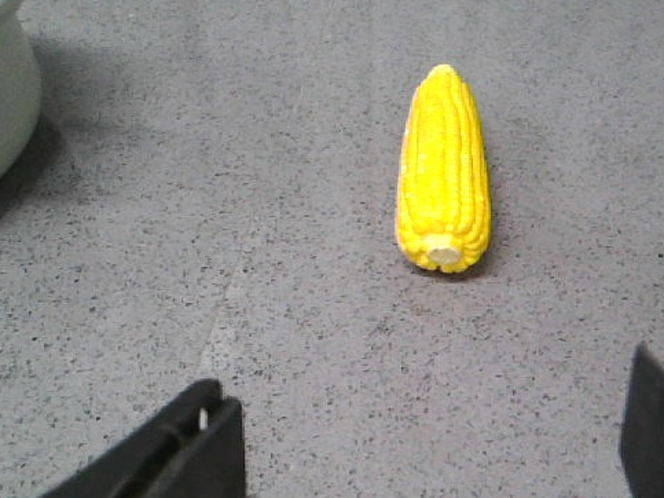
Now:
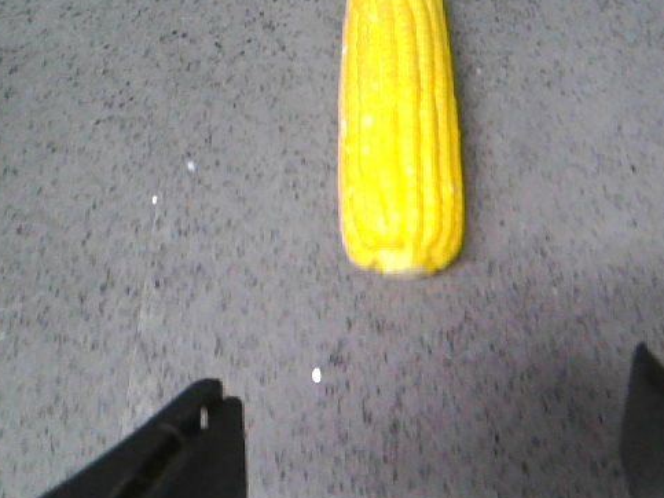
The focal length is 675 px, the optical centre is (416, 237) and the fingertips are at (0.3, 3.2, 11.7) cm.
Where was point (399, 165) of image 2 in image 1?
[445, 178]
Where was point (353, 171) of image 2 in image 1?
[411, 184]
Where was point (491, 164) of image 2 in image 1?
[509, 220]
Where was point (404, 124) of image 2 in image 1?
[450, 158]
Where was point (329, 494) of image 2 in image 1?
[369, 418]
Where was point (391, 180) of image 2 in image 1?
[439, 186]
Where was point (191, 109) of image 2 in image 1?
[287, 173]
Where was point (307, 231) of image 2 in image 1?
[365, 248]
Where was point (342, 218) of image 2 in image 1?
[398, 218]
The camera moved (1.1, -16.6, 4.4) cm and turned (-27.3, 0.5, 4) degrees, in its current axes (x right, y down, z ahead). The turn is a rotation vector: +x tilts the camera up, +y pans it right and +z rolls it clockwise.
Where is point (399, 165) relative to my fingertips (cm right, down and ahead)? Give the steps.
Same point in image 1: (445, 178)
Lens distortion: small
With the camera's turn undone = (445, 178) rotated by (27.3, -0.5, -4) degrees = (426, -191)
Shift in y = -191 - 165 = -356 px
Pixels from centre = -191 - 237 = -428 px
Depth = (focal length × move down - pixels from centre × move ahead) / shift = (675 × (-16.6) - (-428) × 4.4) / (-356) = (-11205 - (-1883.2)) / (-356) = -9321.8 / (-356) = 26.2 cm
Right of the camera = (x - centre x) × depth / focal length = (399 - 416) × 26.2 / 675 = -0.7 cm
Down from the camera = (y - centre y) × depth / focal length = (165 - 237) × 26.2 / 675 = -2.8 cm
Offset = (right, down, depth) - fingertips = (-0.7, -2.8, 26.2) - (0.3, 3.2, 11.7) = (-1.0, -6.0, 14.5) cm
Would closing now pinch that exact spot? no
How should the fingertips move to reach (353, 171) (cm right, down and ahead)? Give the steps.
Same point in image 1: (411, 184)
Lens distortion: small
With the camera's turn undone = (411, 184) rotated by (27.3, -0.5, -4) degrees = (387, -180)
Shift in y = -180 - 171 = -351 px
Pixels from centre = -180 - 237 = -417 px
Depth = (focal length × move down - pixels from centre × move ahead) / shift = (675 × (-16.6) - (-417) × 4.4) / (-351) = (-11205 - (-1834.8)) / (-351) = -9370.2 / (-351) = 26.7 cm
Right of the camera = (x - centre x) × depth / focal length = (353 - 416) × 26.7 / 675 = -2.5 cm
Down from the camera = (y - centre y) × depth / focal length = (171 - 237) × 26.7 / 675 = -2.6 cm
Offset = (right, down, depth) - fingertips = (-2.5, -2.6, 26.7) - (0.3, 3.2, 11.7) = (-2.8, -5.8, 15.0) cm
Would closing now pinch that exact spot? no
